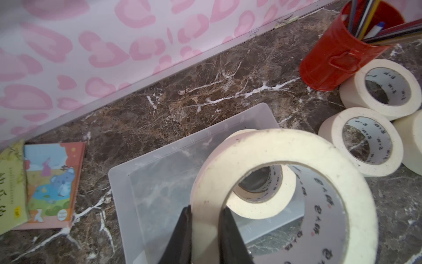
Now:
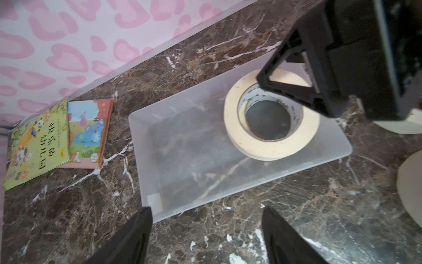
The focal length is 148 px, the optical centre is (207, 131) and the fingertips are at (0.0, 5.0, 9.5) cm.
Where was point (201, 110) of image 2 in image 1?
[186, 156]
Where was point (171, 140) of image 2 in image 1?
[155, 189]
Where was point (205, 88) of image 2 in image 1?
[191, 138]
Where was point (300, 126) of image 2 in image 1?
[281, 186]
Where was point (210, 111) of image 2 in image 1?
[195, 157]
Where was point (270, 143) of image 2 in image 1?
[257, 204]
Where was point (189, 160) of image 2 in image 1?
[176, 210]
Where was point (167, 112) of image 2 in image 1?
[151, 160]
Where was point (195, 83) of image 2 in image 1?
[179, 126]
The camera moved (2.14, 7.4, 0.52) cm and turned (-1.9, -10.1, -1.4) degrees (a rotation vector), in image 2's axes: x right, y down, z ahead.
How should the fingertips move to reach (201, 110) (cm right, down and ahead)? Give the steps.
In image 1: (186, 156)
Lens distortion: small, but non-square pixels can throw off triangulation
Depth by eye: about 29.2 cm
Right of the camera: about -1.1 cm
Down from the camera: about -3.7 cm
From the fingertips = (right, down, depth) - fingertips = (-1.1, -3.7, 29.2) - (0.0, 5.0, 9.5) = (-1.1, -8.7, 19.7) cm
Would closing now pinch that exact spot? no
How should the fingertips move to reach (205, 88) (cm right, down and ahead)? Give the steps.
In image 1: (191, 138)
Lens distortion: small, but non-square pixels can throw off triangulation
Depth by eye: about 26.6 cm
Right of the camera: about -0.3 cm
Down from the camera: about -7.1 cm
From the fingertips = (right, down, depth) - fingertips = (-0.3, -7.1, 26.6) - (0.0, 5.0, 9.5) = (-0.3, -12.1, 17.1) cm
Would closing now pinch that exact spot? no
